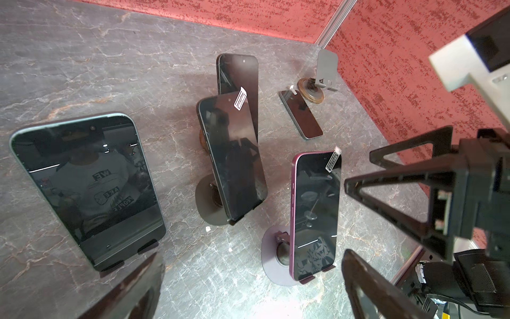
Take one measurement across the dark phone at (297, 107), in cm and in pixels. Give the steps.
Real span ≈ 14.5 cm
Edge pixels: (287, 90), (314, 137)
Span in pixels = √((314 − 287)² + (137 − 90)²) = 54 px
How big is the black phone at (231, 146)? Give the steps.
Real span ≈ 14.4 cm
Edge pixels: (219, 95), (248, 212)
Span in pixels = √((248 − 219)² + (212 − 95)²) = 121 px
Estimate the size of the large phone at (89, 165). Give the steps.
Real span ≈ 14.4 cm
Edge pixels: (63, 120), (140, 250)
Span in pixels = √((140 − 63)² + (250 − 120)²) = 151 px
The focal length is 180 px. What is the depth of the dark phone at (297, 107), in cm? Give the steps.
Depth = focal length × real span / span in pixels = 180 × 14.5 / 54 = 48.3 cm
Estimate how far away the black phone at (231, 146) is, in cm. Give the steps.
Depth = focal length × real span / span in pixels = 180 × 14.4 / 121 = 21.4 cm
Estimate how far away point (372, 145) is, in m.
0.558
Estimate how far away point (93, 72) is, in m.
0.311
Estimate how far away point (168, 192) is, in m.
0.269
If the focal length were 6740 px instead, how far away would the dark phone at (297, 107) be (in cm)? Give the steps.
Depth = focal length × real span / span in pixels = 6740 × 14.5 / 54 = 1809.8 cm
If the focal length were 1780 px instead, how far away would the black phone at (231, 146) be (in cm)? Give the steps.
Depth = focal length × real span / span in pixels = 1780 × 14.4 / 121 = 211.8 cm
